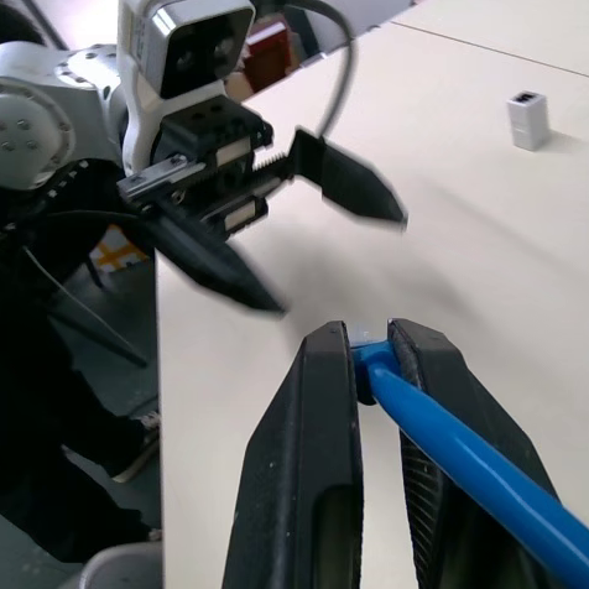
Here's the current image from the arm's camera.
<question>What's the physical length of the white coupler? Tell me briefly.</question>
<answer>Looks like 3.9 centimeters.</answer>
